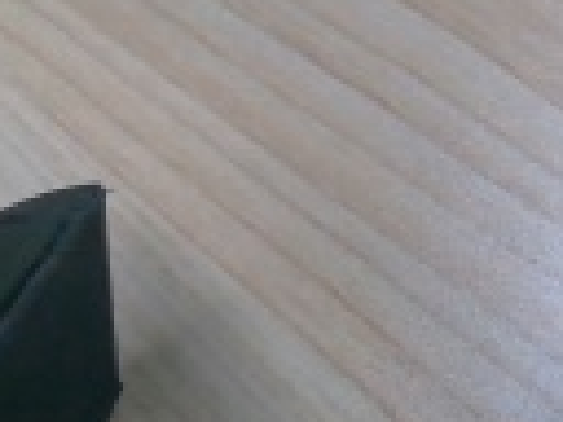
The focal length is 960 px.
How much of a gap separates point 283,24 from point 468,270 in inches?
1.69

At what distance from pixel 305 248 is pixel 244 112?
0.83 inches

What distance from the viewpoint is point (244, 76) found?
0.126 metres

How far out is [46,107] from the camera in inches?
4.92

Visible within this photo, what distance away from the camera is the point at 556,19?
0.128 m

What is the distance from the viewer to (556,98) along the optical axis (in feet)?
0.400

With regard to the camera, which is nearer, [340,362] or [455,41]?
[340,362]

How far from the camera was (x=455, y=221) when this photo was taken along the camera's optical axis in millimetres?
114

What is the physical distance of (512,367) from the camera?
106mm

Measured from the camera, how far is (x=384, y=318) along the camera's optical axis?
10.9 centimetres

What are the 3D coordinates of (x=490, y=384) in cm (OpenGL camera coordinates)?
(2.3, -1.9, -10.5)

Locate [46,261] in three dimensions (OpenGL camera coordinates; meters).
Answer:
(-0.019, -0.004, -0.078)

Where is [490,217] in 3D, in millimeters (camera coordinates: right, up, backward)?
(26, -1, -114)

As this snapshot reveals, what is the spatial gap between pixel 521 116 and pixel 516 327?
2.9cm

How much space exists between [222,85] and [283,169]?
0.015 meters

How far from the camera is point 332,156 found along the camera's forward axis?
0.392 feet

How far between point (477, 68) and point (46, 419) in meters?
0.074

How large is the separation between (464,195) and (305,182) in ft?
0.064

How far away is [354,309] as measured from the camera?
0.360 ft
